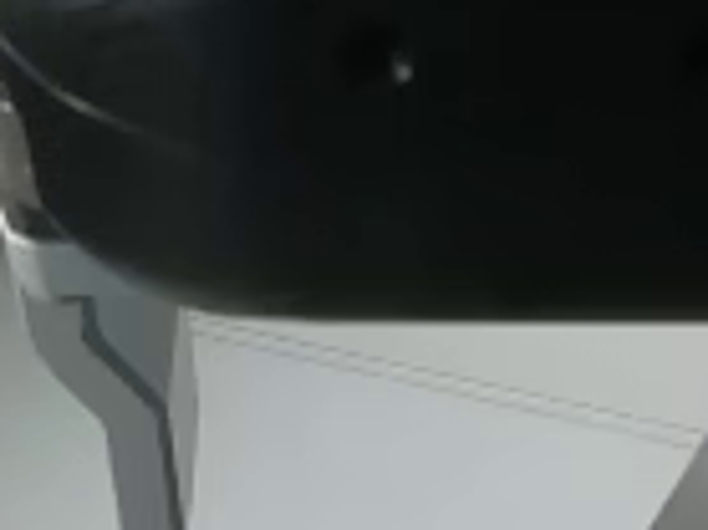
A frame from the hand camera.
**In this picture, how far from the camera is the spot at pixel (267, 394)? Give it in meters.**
around 1.84 meters

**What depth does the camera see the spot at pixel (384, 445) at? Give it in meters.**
around 1.73 meters

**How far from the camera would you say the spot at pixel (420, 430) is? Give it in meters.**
around 1.75 meters

